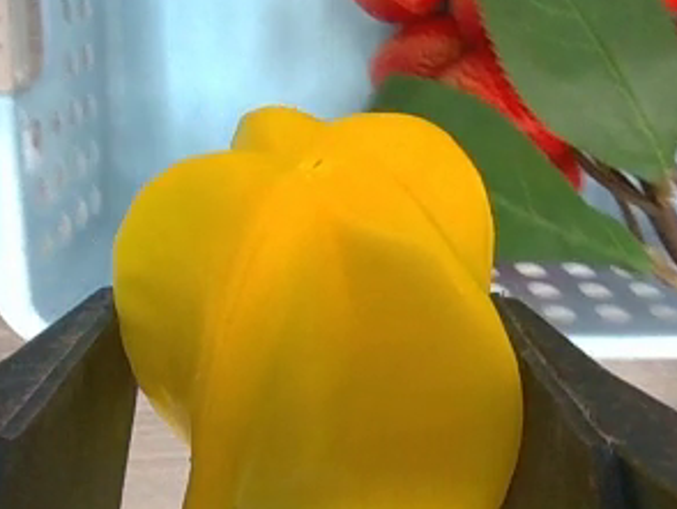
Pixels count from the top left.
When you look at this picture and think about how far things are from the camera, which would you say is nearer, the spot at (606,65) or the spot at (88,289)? the spot at (606,65)
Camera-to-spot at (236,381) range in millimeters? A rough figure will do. around 105 mm
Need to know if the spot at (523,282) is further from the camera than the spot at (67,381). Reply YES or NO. YES
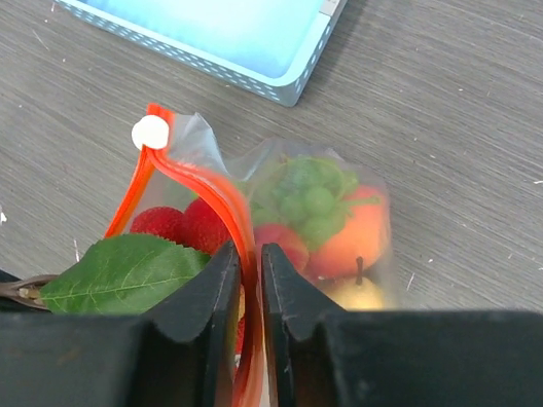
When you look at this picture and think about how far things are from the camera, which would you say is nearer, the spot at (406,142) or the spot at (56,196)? the spot at (406,142)
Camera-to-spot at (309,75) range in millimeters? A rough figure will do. around 376 mm
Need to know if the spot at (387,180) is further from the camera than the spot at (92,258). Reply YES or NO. YES
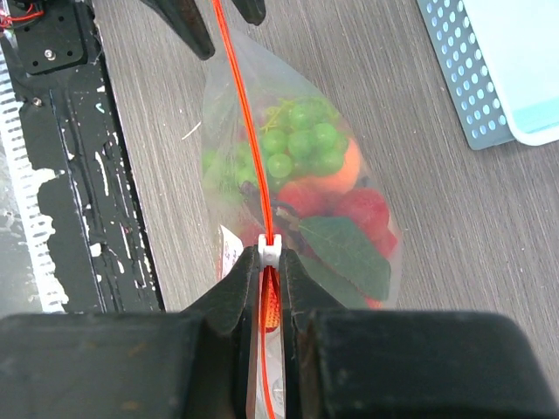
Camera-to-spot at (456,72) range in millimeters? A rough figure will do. around 328 mm
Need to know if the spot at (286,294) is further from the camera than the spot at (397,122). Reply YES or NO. NO
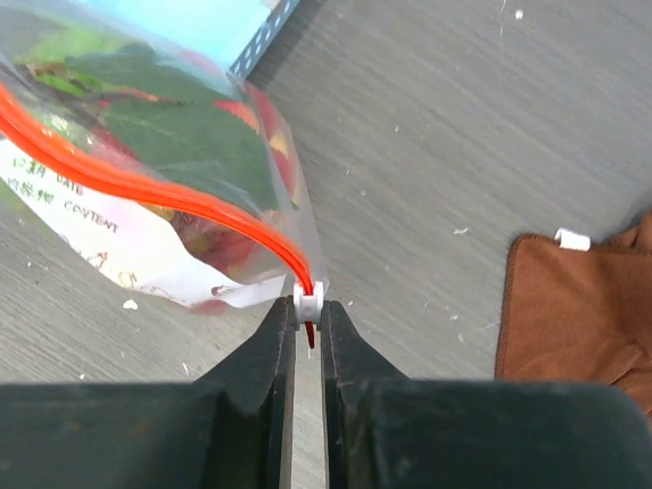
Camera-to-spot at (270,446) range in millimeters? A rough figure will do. around 61 mm
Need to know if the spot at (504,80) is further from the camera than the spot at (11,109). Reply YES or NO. YES
